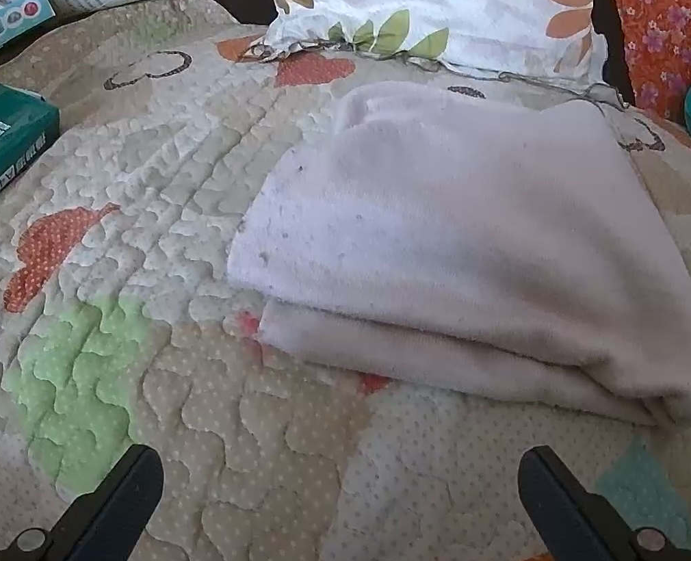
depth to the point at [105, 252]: 0.214 metres.
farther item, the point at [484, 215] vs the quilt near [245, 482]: The point at [484, 215].
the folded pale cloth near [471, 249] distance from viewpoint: 0.170 metres.
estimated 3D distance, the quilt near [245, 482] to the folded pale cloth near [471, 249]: 0.129 metres.
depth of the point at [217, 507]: 0.133 metres.
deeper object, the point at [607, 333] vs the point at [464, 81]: The point at [464, 81].
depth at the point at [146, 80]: 0.398 metres.
